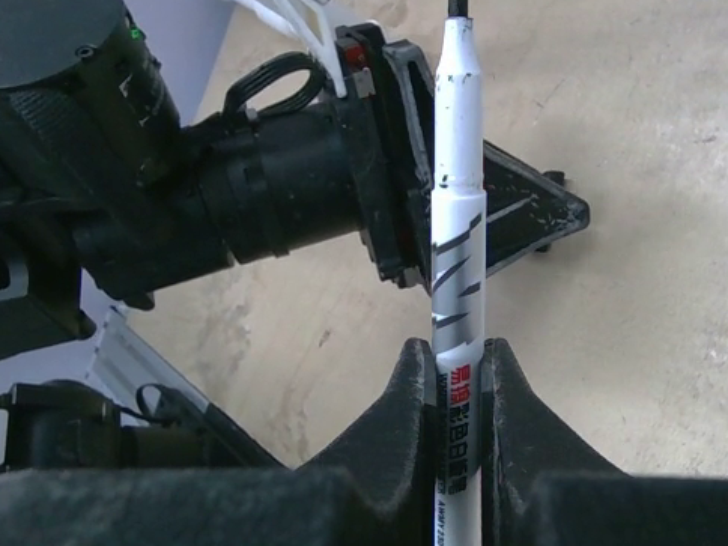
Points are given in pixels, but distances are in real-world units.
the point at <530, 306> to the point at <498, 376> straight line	8.7 inches
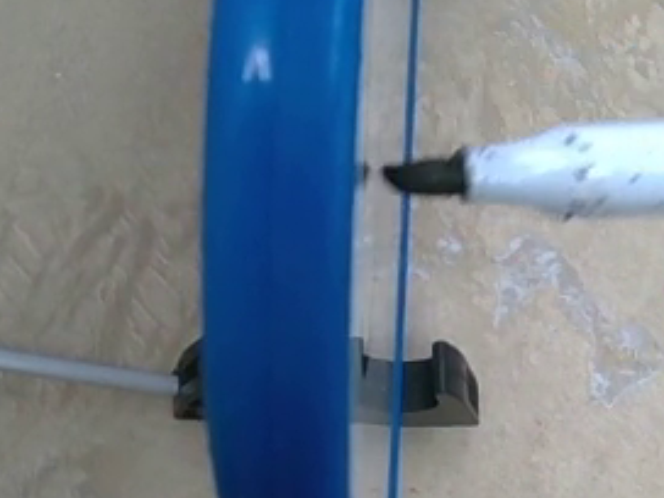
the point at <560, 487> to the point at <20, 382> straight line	5.5 inches
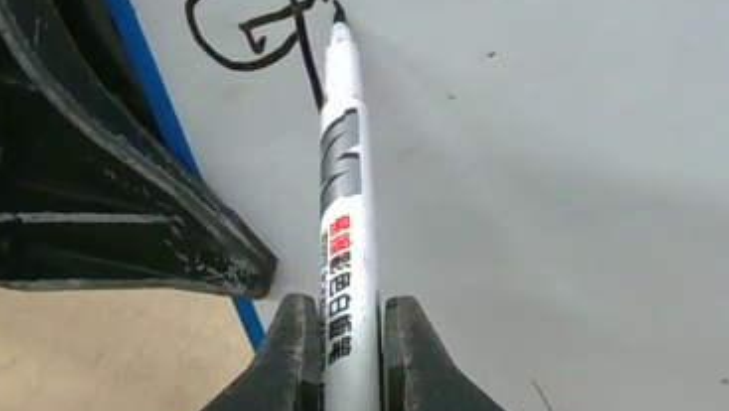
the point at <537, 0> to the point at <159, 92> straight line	3.8 inches
